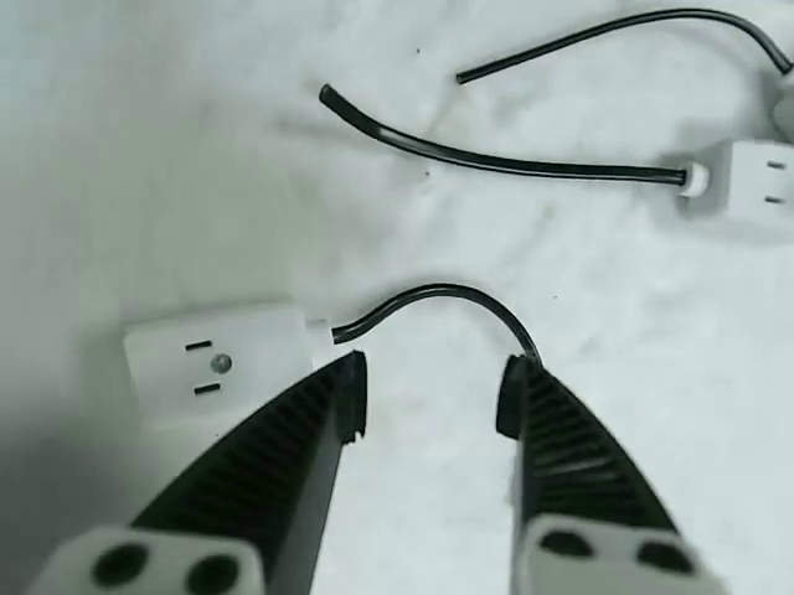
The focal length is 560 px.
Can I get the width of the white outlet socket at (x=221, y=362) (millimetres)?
31 millimeters
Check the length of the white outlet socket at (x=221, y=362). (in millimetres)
54 millimeters
